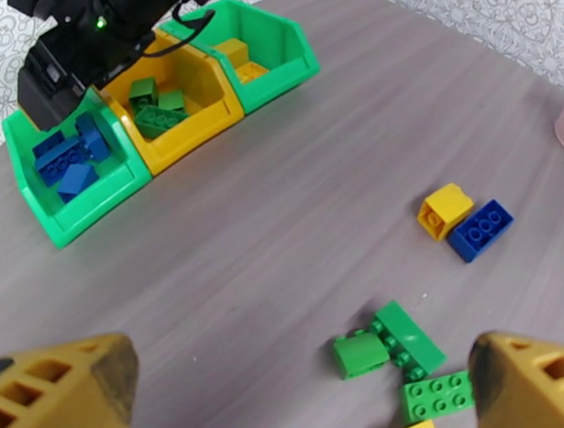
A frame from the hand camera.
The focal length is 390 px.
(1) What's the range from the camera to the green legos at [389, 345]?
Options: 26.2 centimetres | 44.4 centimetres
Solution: 26.2 centimetres
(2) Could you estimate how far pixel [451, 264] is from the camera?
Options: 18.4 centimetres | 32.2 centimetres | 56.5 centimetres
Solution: 32.2 centimetres
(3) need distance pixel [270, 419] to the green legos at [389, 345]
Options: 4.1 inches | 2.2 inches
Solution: 4.1 inches
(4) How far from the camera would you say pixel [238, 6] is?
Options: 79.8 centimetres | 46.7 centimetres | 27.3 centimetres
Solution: 46.7 centimetres
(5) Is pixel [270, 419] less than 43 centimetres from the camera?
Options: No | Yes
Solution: Yes
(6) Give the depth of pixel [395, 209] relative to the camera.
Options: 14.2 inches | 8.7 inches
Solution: 14.2 inches
